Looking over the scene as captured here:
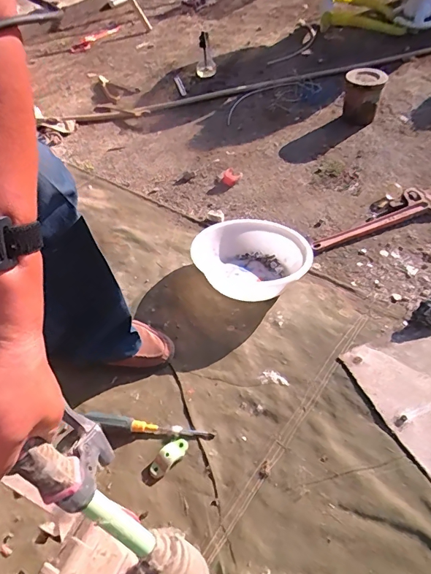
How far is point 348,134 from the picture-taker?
1363 mm

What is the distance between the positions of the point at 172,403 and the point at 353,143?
1.044m

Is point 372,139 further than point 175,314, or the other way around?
point 372,139

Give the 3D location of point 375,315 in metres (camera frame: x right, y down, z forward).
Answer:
(0.324, 0.059, 0.834)

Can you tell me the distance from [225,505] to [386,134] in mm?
1185

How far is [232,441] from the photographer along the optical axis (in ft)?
2.239

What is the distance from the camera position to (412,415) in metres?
0.665

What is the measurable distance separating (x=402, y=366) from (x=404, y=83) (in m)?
1.297

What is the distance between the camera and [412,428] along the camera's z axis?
2.145 ft

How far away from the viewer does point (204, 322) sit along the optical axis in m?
0.864

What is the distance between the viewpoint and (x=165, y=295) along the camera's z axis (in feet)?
3.025

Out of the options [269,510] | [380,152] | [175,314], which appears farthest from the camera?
[380,152]

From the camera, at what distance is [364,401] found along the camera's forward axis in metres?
0.700

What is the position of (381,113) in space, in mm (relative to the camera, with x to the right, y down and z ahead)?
(586, -612, 1449)

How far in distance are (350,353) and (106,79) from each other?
66.34 inches

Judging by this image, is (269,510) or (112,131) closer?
(269,510)

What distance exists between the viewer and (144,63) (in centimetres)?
202.0

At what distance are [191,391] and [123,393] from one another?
0.127 m

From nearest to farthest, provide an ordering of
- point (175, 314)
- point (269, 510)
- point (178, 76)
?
1. point (269, 510)
2. point (175, 314)
3. point (178, 76)

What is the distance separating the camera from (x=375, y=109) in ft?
4.661

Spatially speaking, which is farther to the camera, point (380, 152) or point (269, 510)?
point (380, 152)

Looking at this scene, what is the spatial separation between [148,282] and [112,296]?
0.323 m

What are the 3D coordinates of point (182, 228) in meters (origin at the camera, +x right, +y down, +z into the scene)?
(-0.088, -0.160, 1.114)
